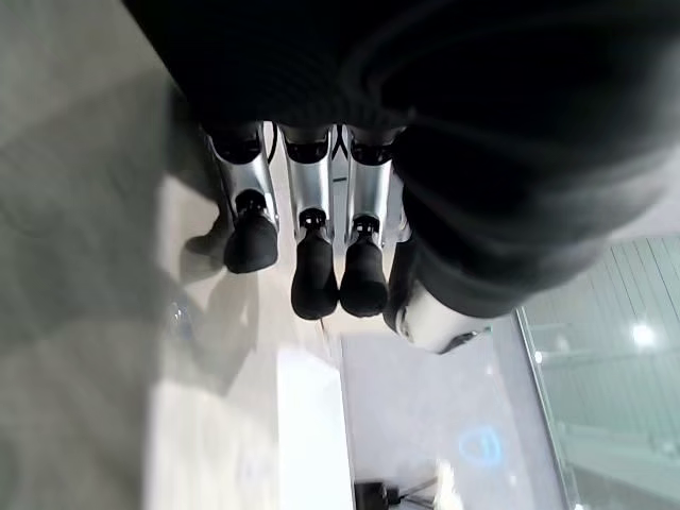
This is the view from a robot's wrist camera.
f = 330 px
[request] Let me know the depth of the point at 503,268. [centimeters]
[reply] 6.9
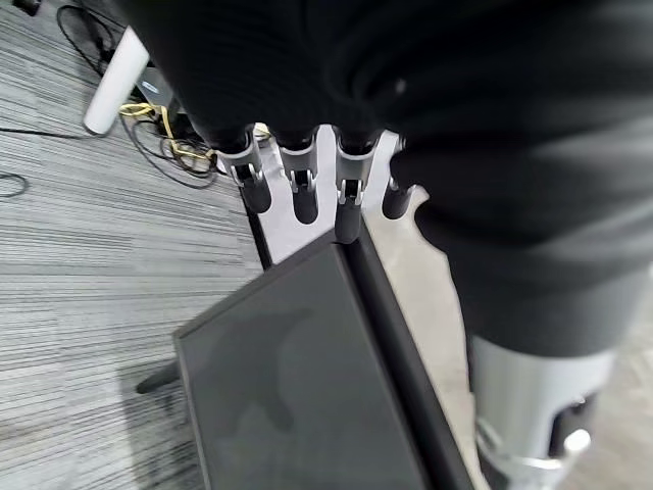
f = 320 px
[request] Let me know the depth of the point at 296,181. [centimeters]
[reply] 14.8
